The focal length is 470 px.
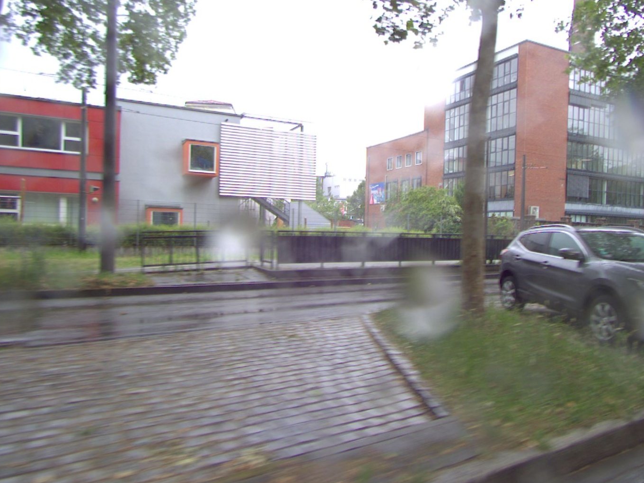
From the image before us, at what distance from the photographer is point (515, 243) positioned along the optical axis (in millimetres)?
8399

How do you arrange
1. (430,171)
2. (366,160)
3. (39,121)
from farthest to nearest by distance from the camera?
(366,160) > (430,171) > (39,121)

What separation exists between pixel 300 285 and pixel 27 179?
16.9 meters

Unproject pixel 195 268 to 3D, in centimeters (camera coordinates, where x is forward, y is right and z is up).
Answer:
(1205, -327, -68)

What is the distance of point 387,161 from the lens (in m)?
59.6

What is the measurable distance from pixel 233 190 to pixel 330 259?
15.1m

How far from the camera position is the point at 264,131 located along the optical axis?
27.5 meters

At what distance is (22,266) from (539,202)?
41698 mm

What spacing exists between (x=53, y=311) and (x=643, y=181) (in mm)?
55997

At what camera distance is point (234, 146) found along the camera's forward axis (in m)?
26.7

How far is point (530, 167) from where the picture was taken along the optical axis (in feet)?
136

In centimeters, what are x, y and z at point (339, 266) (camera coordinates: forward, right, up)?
(1343, 50, -68)

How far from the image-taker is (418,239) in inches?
598

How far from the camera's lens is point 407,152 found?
61223mm

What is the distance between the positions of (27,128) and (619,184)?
5524 centimetres

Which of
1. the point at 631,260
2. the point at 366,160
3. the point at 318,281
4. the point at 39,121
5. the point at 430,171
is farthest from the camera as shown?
the point at 366,160

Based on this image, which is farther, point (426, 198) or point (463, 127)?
point (426, 198)

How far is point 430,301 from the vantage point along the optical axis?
6.68 m

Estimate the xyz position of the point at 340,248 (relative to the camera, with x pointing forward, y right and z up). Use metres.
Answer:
(13.68, 0.54, -0.19)

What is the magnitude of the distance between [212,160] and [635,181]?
44.9m

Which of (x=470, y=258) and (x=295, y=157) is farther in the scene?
(x=295, y=157)

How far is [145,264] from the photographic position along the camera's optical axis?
11.4 m

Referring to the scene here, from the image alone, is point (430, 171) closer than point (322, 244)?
No
